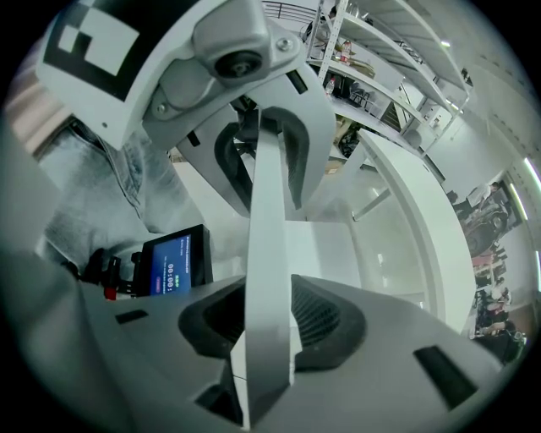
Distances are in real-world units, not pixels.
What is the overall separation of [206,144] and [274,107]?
0.04 meters

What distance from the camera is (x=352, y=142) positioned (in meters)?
1.21

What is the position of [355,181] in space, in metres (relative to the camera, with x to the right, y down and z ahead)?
(1.079, -0.384, 1.429)

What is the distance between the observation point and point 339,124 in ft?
3.36

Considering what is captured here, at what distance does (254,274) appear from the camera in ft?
0.23

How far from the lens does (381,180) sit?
5.180ft

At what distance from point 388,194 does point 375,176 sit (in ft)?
3.95

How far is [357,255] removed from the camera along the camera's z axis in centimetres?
96.4

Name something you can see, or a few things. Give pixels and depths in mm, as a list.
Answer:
- backrest (266, 221): 88 mm

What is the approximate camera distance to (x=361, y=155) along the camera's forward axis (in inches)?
18.29

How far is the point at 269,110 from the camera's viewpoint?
6.0cm

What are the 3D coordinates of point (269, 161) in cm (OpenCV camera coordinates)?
(-0.2, -4.3, 10.6)

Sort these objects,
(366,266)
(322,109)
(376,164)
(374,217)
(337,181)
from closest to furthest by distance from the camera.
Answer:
(322,109) → (376,164) → (337,181) → (366,266) → (374,217)

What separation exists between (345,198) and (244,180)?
1.42m

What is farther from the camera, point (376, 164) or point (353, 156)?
point (353, 156)

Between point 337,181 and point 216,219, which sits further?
point 216,219

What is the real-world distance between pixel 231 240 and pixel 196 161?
0.93m

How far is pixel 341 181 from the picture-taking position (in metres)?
0.62
